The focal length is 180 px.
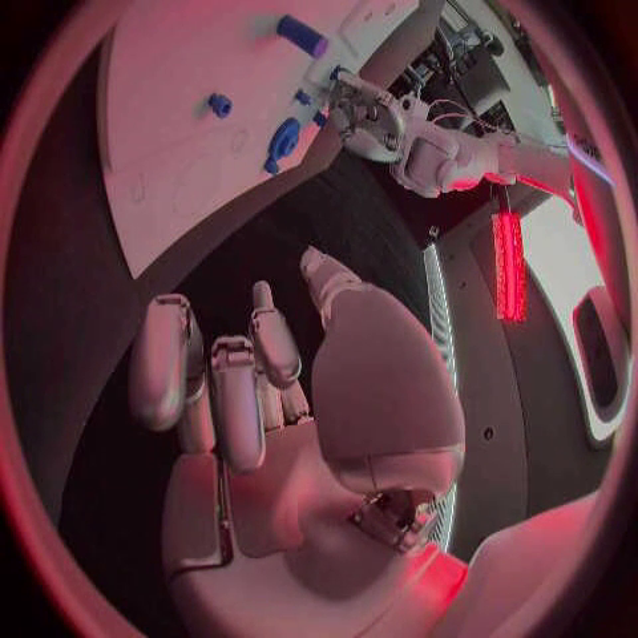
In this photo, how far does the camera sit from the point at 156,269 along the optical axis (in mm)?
168

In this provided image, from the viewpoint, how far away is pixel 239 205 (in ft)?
0.931

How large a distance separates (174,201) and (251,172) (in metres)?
0.135

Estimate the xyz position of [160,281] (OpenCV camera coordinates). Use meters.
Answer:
(-0.210, -0.041, 0.189)

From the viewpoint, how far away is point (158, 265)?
16.9 cm

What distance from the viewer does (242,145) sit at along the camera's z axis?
0.532 feet

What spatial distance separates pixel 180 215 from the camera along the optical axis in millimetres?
148

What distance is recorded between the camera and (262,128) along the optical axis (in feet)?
0.546

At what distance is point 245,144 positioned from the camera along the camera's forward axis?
0.537 ft

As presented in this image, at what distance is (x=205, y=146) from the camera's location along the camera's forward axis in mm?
117

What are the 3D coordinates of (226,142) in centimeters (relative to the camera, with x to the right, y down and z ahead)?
(-9.0, -14.5, 13.7)

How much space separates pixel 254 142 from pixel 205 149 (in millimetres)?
81
